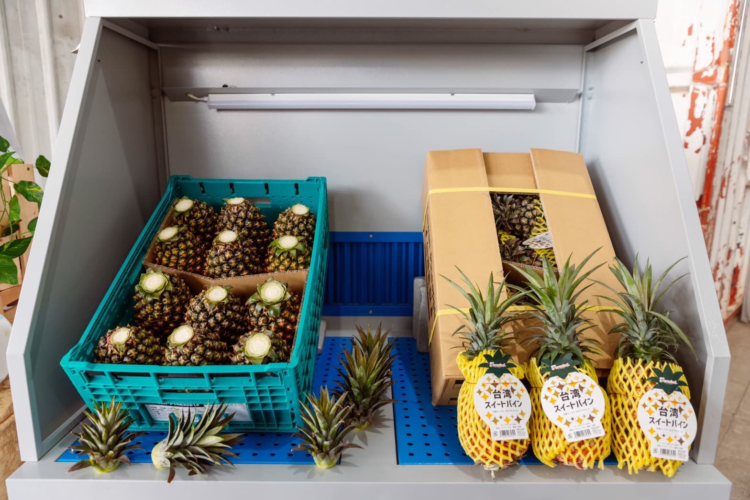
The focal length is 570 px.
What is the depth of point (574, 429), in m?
0.832
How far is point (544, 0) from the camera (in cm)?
103.0
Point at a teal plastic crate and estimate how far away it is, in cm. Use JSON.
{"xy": [217, 380], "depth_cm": 89.3}
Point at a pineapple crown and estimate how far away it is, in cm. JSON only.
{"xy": [560, 310], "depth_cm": 90.6}
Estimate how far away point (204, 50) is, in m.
1.312
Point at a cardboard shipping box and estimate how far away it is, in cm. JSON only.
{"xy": [480, 248], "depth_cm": 107.7}
